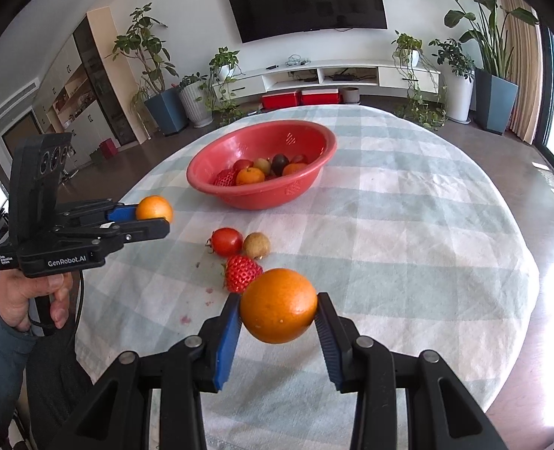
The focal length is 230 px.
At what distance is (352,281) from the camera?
188 millimetres

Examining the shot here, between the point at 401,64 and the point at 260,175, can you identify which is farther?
the point at 401,64

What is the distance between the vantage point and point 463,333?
124 mm

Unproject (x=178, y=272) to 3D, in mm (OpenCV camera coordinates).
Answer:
(-112, 52, 238)

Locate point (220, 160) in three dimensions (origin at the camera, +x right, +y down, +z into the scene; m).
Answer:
(-0.085, -0.099, 0.332)

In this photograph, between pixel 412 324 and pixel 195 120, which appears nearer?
pixel 412 324

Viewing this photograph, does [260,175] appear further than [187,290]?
Yes

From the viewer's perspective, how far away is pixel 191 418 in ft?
0.132

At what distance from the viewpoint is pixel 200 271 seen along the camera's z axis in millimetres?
232

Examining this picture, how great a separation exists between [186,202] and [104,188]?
7.830 feet

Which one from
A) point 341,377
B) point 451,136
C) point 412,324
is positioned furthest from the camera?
point 451,136

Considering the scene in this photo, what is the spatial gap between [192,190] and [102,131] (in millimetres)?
3715

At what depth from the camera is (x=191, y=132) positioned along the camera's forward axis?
86.50 inches

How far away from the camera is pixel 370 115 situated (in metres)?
0.438

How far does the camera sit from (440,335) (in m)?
0.132

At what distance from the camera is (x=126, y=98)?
219.8 centimetres

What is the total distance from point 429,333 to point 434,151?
0.305 m

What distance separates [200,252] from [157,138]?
2.932m

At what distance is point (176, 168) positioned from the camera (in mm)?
424

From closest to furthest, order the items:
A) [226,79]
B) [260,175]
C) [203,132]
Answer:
[260,175]
[226,79]
[203,132]

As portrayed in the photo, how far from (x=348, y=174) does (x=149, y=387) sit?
1.002ft

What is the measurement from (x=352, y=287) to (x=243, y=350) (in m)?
0.106

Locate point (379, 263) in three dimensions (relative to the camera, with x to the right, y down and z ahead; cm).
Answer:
(9.4, 3.4, 19.4)
